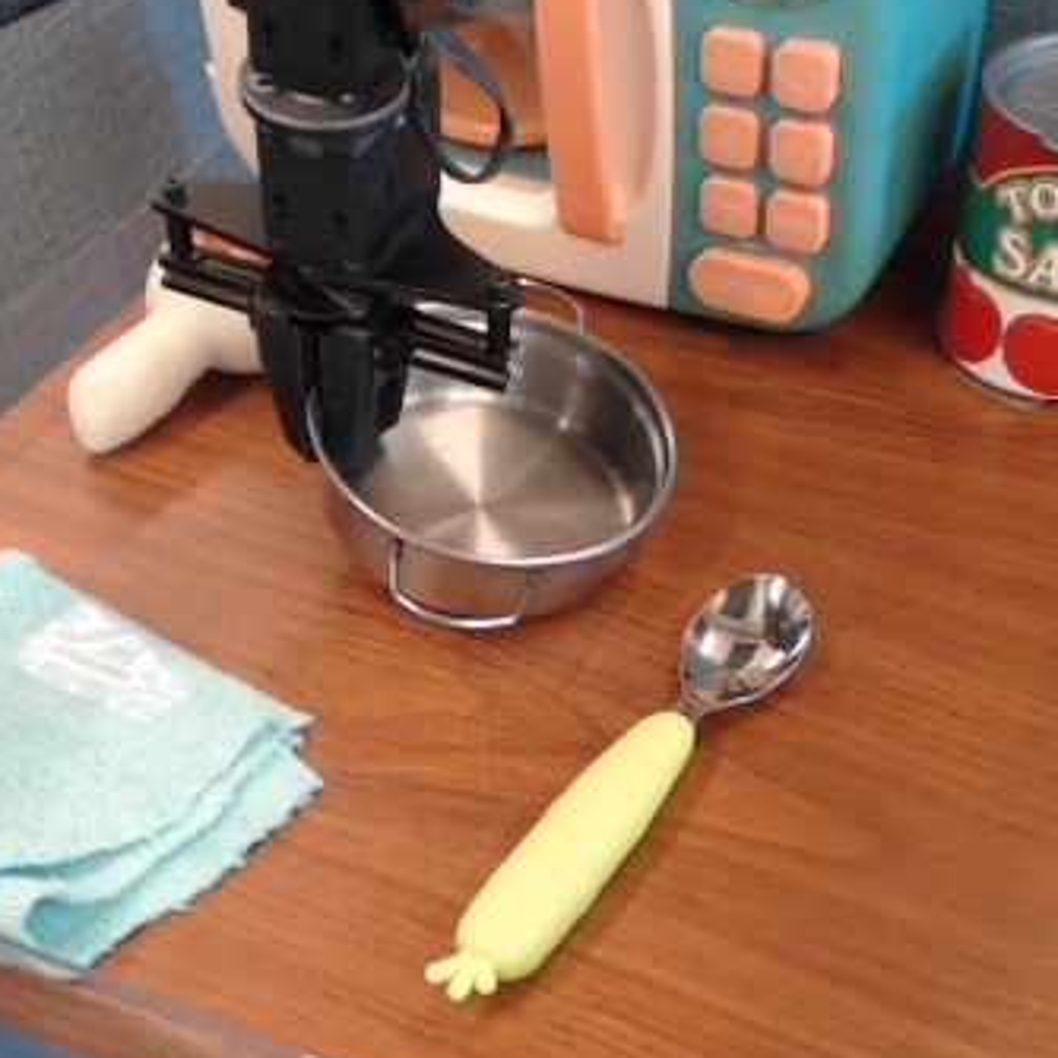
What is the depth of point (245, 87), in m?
0.450
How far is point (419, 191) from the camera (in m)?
0.495
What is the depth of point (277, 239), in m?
0.482
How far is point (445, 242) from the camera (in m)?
0.490
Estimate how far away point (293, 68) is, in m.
0.443
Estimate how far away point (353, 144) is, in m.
0.453
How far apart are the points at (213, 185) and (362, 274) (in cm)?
5.5
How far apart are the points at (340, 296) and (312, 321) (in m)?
0.011
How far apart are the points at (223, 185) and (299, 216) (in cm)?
4.0
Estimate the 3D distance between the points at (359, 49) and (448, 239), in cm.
6.3
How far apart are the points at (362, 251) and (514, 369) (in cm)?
4.9
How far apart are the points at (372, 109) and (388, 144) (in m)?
0.021
